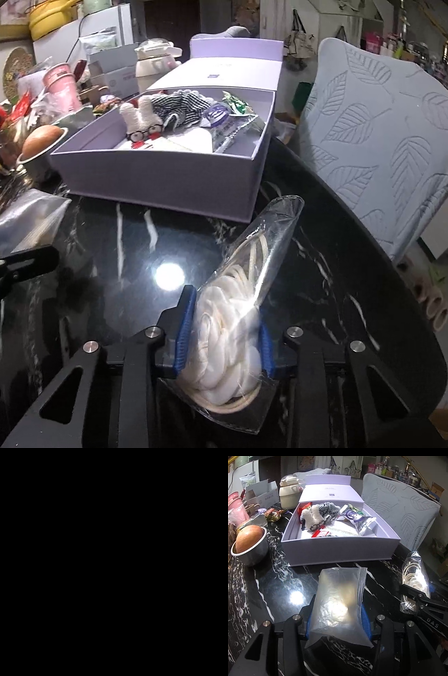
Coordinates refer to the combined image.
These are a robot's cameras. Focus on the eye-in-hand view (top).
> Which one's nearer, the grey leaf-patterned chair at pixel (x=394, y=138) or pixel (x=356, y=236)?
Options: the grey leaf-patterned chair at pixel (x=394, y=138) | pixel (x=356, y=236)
pixel (x=356, y=236)
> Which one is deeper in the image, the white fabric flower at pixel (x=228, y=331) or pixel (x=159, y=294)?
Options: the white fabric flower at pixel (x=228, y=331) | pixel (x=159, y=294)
pixel (x=159, y=294)
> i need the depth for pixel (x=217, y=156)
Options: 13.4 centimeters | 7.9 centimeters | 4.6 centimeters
13.4 centimeters
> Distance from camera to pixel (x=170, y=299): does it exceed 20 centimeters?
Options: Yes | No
No
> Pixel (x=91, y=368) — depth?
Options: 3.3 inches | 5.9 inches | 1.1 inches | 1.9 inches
1.9 inches
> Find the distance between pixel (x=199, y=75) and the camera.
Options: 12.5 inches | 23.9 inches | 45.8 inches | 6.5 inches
12.5 inches
